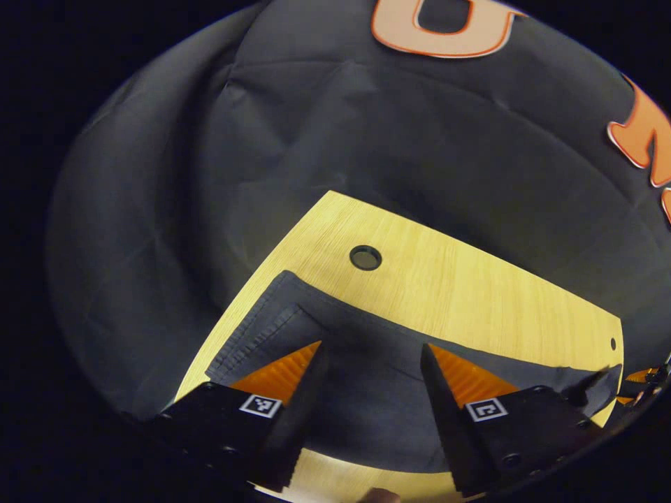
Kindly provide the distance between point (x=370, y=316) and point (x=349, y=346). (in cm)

6.3 centimetres.

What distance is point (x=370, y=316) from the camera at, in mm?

315 millimetres.

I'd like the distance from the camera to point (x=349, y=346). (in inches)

11.0 inches.

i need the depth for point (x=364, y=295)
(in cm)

34.5 centimetres.

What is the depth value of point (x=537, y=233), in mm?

310 millimetres.

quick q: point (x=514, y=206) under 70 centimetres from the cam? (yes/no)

Yes.

